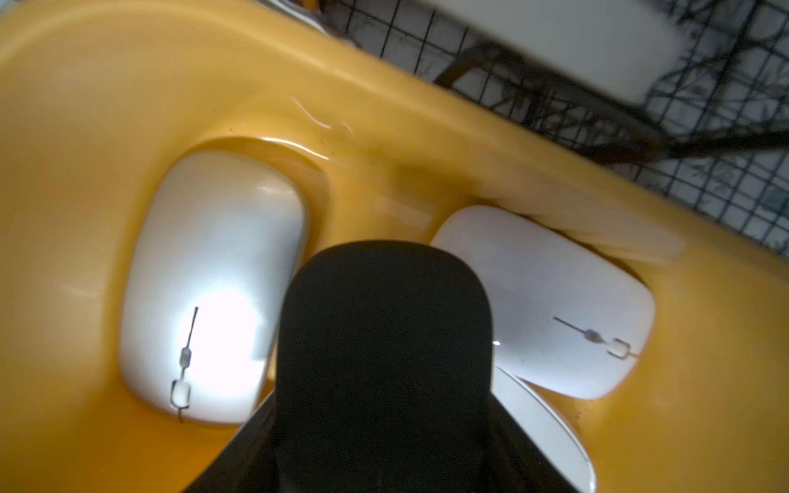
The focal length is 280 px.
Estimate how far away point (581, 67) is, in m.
0.07
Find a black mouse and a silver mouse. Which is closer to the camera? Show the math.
Black mouse: pixel (384, 333), depth ≈ 7.0 cm
Silver mouse: pixel (213, 277), depth ≈ 9.5 cm
Compare the depths: 7.0 < 9.5
Answer: black mouse
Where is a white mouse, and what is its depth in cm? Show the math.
Location: (554, 298)
Edge pixels: (500, 367), (567, 238)
Apparent size = √((567 - 500)² + (367 - 238)²) = 145 px
Physical size ≈ 5.6 cm
Depth = focal length × physical size / apparent size = 280 × 5.6 / 145 = 10.8 cm
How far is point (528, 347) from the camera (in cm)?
11.4
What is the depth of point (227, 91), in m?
0.08
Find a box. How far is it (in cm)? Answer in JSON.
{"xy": [85, 127], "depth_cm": 6.8}
